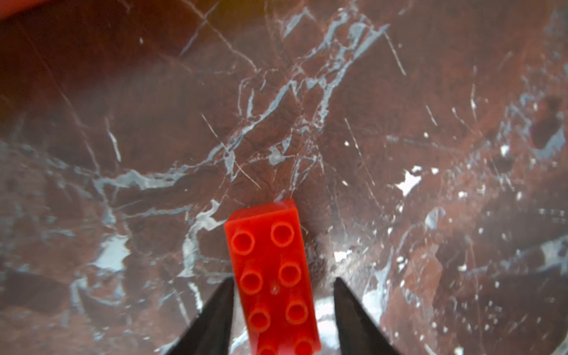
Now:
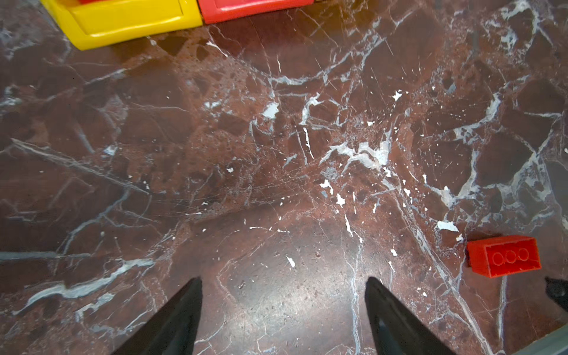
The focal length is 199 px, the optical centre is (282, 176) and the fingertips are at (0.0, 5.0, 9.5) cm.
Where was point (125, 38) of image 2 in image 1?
out of view
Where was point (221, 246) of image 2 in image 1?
out of view
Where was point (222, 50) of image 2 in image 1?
out of view
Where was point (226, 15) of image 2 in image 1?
out of view
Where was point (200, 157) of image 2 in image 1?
out of view
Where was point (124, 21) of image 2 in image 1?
out of view
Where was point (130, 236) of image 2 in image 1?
out of view
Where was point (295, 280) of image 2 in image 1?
out of view
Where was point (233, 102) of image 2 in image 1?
[26, 245]
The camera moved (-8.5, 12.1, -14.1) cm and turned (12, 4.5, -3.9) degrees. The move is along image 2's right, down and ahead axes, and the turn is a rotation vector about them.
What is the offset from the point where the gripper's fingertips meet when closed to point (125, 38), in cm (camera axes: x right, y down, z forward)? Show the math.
In image 1: out of view, so can't triangulate
Depth by eye ≈ 19.2 cm
Right of the camera ≈ -15.2 cm
Down from the camera ≈ -12.5 cm
Offset = (right, down, depth) − fingertips = (-15.2, -12.5, 19.2) − (0.0, 5.0, 9.5) = (-15.2, -17.5, 9.7) cm
Between the fingers? no
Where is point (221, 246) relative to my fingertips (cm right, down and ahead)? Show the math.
In image 1: out of view, so can't triangulate
Depth by eye ≈ 20.8 cm
Right of the camera ≈ -6.4 cm
Down from the camera ≈ 6.9 cm
Offset = (right, down, depth) − fingertips = (-6.4, 6.9, 20.8) − (0.0, 5.0, 9.5) = (-6.4, 1.9, 11.3) cm
Between the fingers? no
